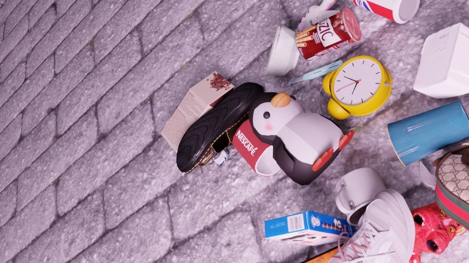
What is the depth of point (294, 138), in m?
0.754
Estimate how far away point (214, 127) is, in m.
0.972
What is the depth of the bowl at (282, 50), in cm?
96.7
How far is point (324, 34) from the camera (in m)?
0.881
